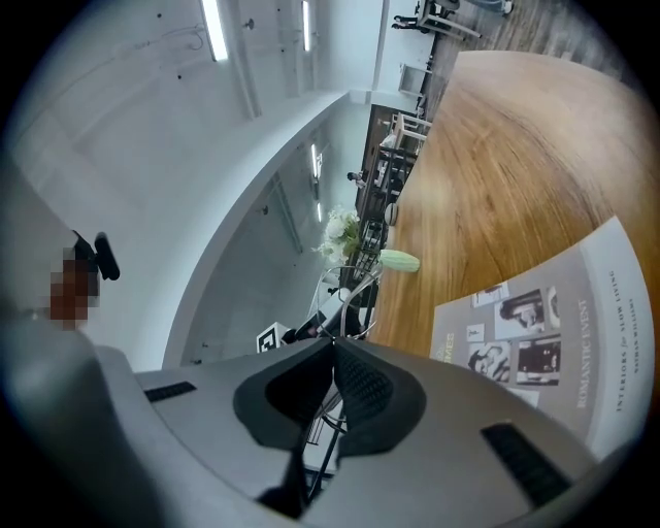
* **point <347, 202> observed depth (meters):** 5.93
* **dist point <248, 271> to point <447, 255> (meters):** 4.06
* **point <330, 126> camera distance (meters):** 3.90
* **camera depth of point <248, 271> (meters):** 3.62
